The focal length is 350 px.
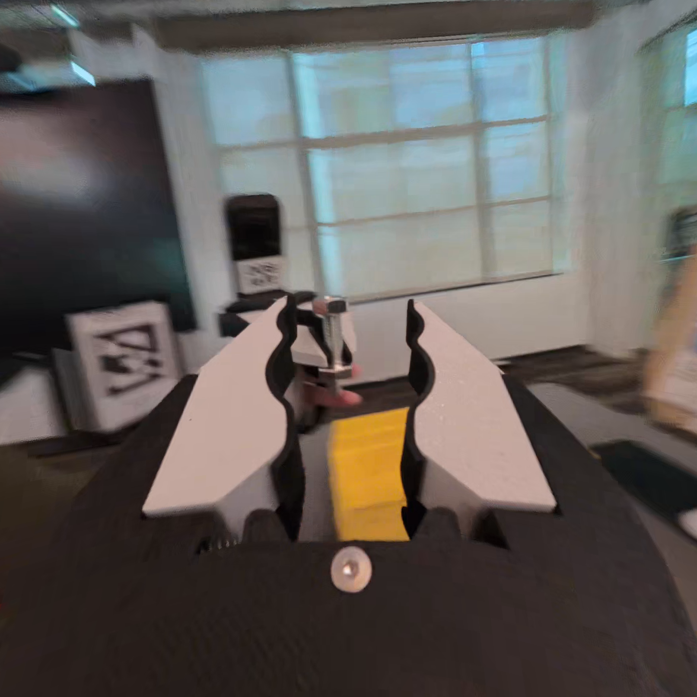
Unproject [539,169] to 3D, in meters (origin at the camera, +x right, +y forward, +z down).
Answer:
(1.727, 2.993, -1.634)

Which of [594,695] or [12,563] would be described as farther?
[12,563]

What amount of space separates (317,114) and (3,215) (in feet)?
7.39

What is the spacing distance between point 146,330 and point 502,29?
358.3 centimetres

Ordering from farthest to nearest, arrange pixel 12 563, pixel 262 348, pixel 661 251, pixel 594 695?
pixel 661 251 > pixel 12 563 > pixel 262 348 > pixel 594 695

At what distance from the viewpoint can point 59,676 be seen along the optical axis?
4.5cm

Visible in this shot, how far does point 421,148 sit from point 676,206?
2423 millimetres

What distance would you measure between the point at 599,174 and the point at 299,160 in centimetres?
255.3

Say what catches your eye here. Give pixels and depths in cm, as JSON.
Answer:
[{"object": "nut", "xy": [337, 369], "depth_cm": 17.1}, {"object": "bolt", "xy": [333, 334], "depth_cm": 16.8}]

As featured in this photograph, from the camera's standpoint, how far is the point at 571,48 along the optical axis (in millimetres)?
2720

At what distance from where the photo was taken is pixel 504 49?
108.16 inches

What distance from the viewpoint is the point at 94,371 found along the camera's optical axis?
2.474 ft

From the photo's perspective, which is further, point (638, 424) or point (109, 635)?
point (638, 424)

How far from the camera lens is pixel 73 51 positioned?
7.695ft

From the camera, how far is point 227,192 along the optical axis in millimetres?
2747

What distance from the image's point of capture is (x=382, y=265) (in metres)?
3.02

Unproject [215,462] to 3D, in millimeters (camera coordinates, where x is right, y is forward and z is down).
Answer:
(-26, 71, 22)

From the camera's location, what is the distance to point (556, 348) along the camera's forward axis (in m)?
3.29
